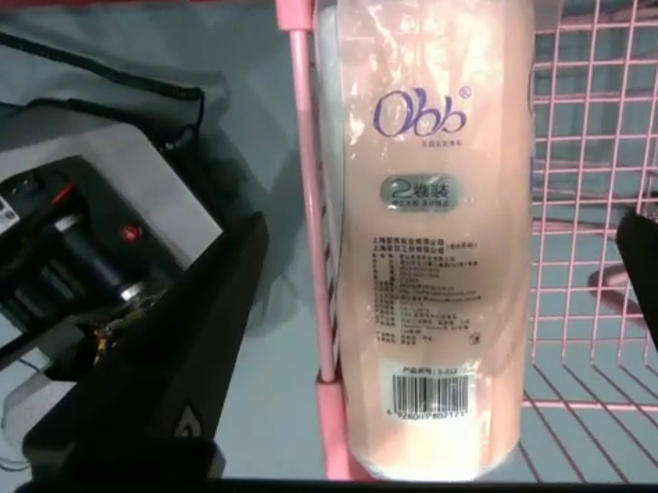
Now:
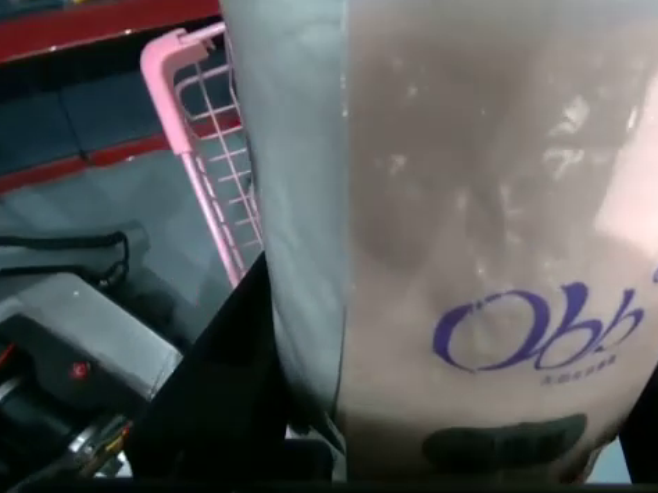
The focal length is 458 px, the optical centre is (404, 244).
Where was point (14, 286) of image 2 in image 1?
[79, 124]
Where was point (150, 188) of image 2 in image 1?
[242, 40]
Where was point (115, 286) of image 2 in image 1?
[181, 152]
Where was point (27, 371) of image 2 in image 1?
[85, 213]
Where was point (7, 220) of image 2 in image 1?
[89, 36]
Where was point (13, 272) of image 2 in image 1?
[80, 108]
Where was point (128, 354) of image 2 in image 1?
[181, 231]
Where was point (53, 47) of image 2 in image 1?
out of view
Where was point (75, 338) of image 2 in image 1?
[131, 197]
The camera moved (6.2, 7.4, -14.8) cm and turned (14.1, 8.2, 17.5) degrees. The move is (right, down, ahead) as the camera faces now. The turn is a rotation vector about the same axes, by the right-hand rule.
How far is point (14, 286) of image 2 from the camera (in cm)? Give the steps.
In image 1: (79, 124)
Lens distortion: small
Corrected for the turn = (79, 124) rotated by (-14.1, -8.2, -17.5) degrees = (-34, 355)
Disparity in y = 355 - 286 = 69 px
Pixels from centre = 355 - 244 = 111 px
Depth = (focal length * move down - pixels from centre * move ahead) / disparity = (458 * 7.4 - 111 * (-14.8)) / 69 = (3389.2 - (-1642.8)) / 69 = 5032 / 69 = 72.9 cm
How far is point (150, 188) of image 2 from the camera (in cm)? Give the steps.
In image 1: (242, 40)
Lens distortion: small
Corrected for the turn = (242, 40) rotated by (-14.1, -8.2, -17.5) degrees = (139, 220)
Disparity in y = 220 - 188 = 32 px
Pixels from centre = 220 - 244 = -24 px
Depth = (focal length * move down - pixels from centre * move ahead) / disparity = (458 * 7.4 - (-24) * (-14.8)) / 32 = (3389.2 - 355.2) / 32 = 3034 / 32 = 94.8 cm
